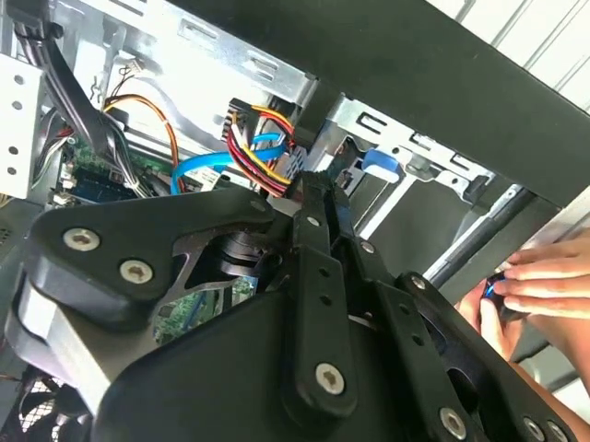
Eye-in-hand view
1. Quick one: depth of the spot at [346, 106]? In m, please.
0.135
2. Is the spot at [494, 148] or is the spot at [352, 372] the farther one from the camera?
spot at [494, 148]
3. Okay, the spot at [182, 46] versus the spot at [408, 406]: which one's closer to the camera?
spot at [408, 406]
4. Find the depth of the spot at [438, 342]. In m, please.
0.103
